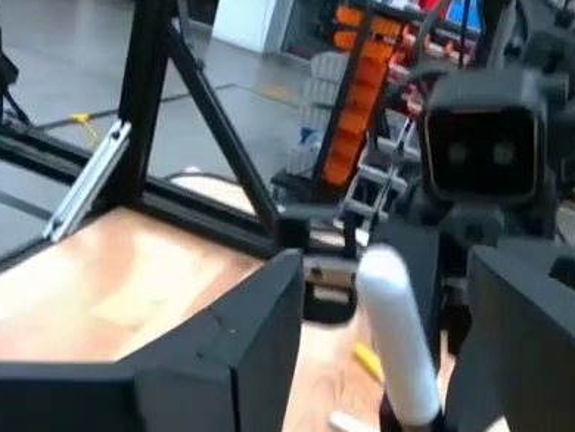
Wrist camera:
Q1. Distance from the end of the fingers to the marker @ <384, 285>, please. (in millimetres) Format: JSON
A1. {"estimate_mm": 5}

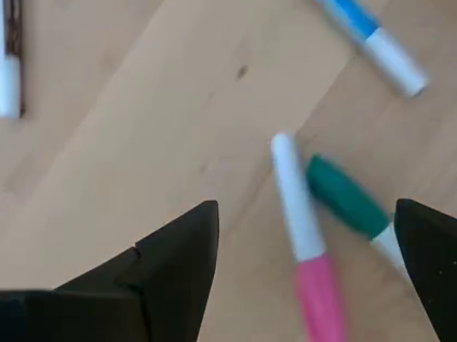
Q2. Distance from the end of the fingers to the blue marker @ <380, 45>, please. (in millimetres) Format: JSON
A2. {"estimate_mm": 77}

